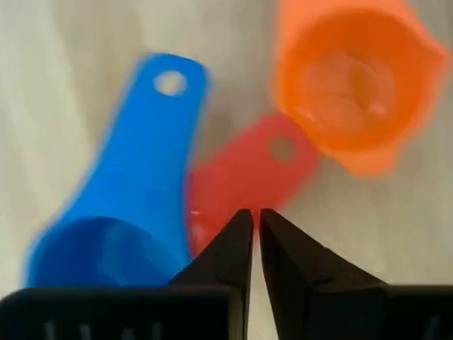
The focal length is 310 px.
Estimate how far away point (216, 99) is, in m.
0.156
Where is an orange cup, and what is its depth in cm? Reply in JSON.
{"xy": [363, 62], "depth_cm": 13.5}
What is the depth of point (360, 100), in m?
0.137
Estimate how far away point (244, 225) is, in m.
0.091
